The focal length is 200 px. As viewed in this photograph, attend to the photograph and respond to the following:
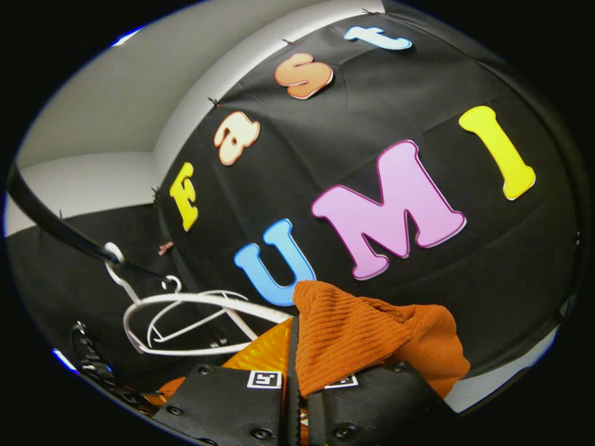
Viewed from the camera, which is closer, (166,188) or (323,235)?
(323,235)

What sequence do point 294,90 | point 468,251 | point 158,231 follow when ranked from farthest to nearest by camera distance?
point 158,231
point 294,90
point 468,251

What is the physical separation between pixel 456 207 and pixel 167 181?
1.340 metres

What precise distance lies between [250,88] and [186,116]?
3.525ft

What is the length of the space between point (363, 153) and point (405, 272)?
1.156ft

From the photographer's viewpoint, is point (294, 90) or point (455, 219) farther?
point (294, 90)

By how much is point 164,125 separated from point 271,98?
175.1 centimetres

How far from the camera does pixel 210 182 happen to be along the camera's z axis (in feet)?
2.464

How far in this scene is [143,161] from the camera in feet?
4.748

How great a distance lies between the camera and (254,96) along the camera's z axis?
0.608 meters

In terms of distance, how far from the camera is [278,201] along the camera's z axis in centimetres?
58.7

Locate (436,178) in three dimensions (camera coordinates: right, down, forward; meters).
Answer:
(0.320, -0.121, 0.366)

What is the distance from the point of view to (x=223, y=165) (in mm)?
704

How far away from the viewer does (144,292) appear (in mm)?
721

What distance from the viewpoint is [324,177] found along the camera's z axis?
508 mm

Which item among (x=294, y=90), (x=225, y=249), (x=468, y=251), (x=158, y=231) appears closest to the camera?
(x=468, y=251)

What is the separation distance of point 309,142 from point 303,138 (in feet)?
0.086

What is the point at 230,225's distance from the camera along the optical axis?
0.704 m

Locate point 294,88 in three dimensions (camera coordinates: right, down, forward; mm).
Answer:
(-13, -512, 520)

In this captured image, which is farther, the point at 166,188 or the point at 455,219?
the point at 166,188

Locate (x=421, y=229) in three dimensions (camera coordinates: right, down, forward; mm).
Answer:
(288, 15, 397)

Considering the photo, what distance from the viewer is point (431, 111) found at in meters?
0.335

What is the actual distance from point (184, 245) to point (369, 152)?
3.134 ft
